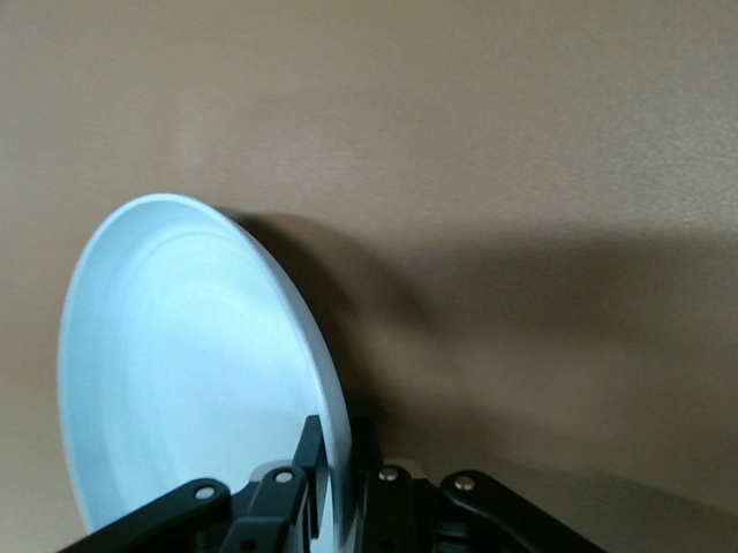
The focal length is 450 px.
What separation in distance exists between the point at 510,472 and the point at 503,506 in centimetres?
4.2

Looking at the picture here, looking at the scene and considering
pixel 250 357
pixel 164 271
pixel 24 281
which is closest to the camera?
pixel 250 357

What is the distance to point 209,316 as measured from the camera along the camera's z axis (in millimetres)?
197

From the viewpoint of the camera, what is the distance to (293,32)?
17.2cm

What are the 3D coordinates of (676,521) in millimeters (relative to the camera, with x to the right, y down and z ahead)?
(81, 65, 118)

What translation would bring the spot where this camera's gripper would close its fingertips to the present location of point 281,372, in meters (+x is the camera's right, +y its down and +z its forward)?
(-0.025, -0.022, 0.015)

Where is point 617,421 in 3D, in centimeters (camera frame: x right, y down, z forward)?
(6.8, 4.0, 12.3)

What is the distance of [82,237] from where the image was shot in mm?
263

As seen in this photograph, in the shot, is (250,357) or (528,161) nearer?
(528,161)

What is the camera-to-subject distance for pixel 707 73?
0.108 meters

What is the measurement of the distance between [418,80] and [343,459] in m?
0.122

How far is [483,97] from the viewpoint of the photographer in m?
0.136

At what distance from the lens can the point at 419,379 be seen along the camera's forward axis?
0.507 feet

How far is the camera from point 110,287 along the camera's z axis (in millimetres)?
219

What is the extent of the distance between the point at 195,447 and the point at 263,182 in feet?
0.424

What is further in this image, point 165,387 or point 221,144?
point 165,387

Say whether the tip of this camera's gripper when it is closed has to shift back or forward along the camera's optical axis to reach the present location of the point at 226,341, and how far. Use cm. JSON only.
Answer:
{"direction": "forward", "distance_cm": 3.0}

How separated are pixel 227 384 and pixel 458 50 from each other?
0.160 meters

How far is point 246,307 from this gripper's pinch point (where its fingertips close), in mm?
67

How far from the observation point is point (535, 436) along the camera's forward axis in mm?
136

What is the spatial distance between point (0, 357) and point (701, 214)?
1.364 ft

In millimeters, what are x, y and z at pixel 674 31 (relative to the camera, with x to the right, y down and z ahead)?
(75, -62, 110)

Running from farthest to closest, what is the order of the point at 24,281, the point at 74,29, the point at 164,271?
the point at 24,281
the point at 74,29
the point at 164,271

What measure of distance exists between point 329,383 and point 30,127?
27.8cm

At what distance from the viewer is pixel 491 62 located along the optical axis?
0.440 feet

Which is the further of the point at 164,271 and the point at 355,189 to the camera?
the point at 164,271

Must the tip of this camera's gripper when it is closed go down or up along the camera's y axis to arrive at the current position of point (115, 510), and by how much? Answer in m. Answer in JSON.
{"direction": "down", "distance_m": 0.059}
